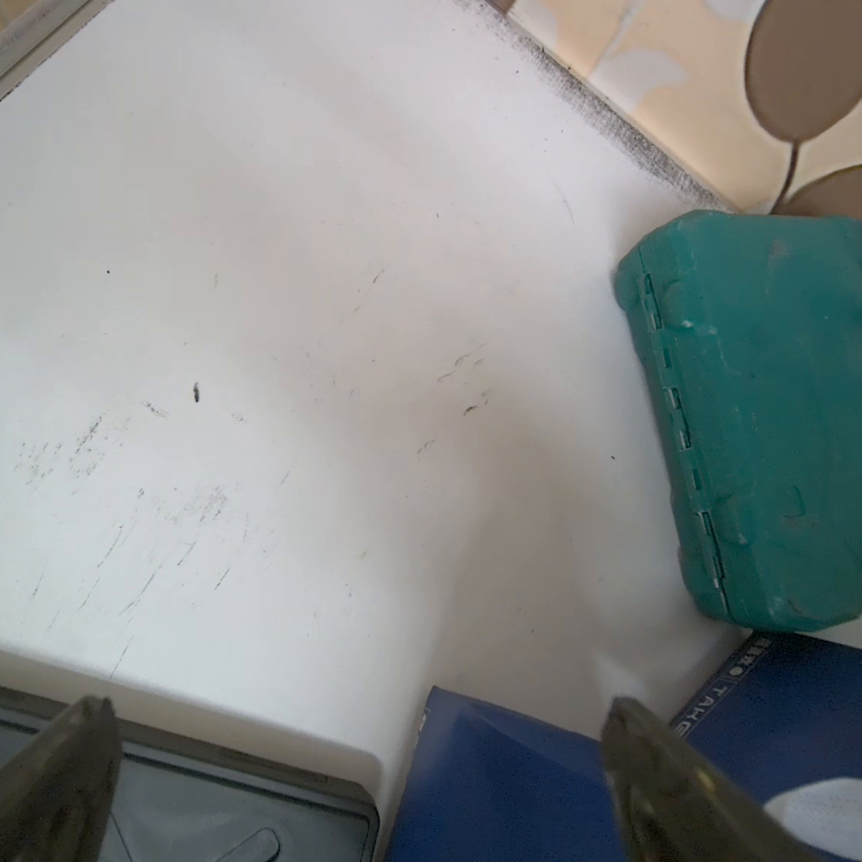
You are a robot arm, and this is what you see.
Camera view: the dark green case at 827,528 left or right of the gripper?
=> The answer is right.
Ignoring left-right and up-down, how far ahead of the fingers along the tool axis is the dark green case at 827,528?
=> Around 170 millimeters to go.
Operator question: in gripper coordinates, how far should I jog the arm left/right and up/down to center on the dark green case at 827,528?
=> The gripper should go 269 millimeters to the right and 81 millimeters down.
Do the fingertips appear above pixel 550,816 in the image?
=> Yes.
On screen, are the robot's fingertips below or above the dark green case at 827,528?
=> The robot's fingertips appear below the dark green case at 827,528 in the picture.
